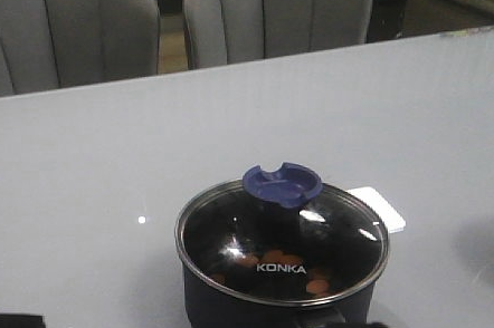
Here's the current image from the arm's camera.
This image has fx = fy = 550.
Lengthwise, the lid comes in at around 17 cm.
